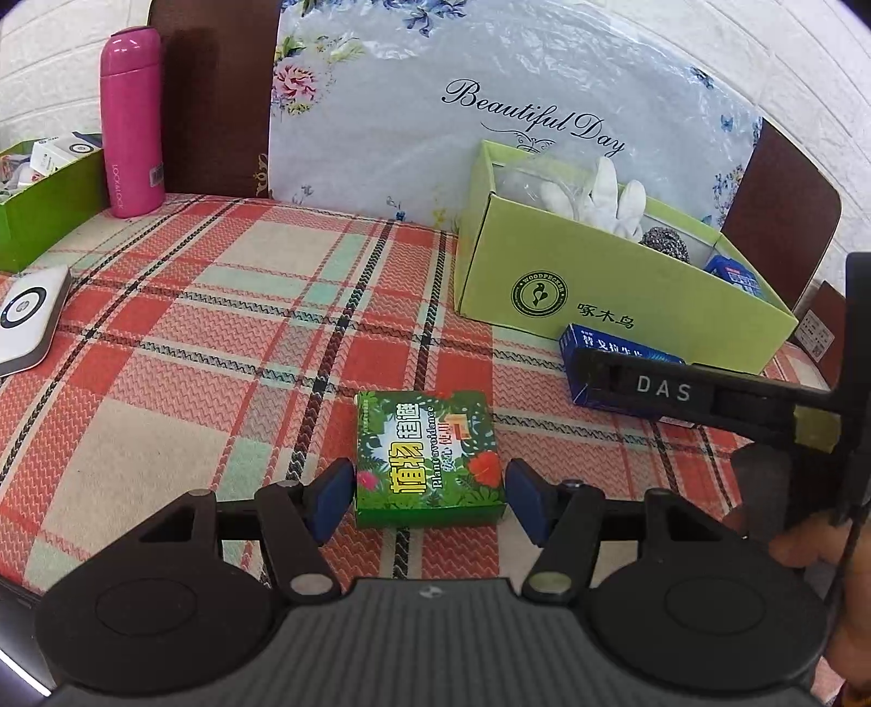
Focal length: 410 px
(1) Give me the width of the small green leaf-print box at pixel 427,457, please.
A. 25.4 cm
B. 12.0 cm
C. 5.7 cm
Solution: C.
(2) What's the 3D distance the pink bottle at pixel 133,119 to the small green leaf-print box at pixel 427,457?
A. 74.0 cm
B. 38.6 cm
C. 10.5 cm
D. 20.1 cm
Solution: B.
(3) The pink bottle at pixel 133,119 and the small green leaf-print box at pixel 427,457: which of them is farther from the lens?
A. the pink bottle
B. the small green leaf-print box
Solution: A.
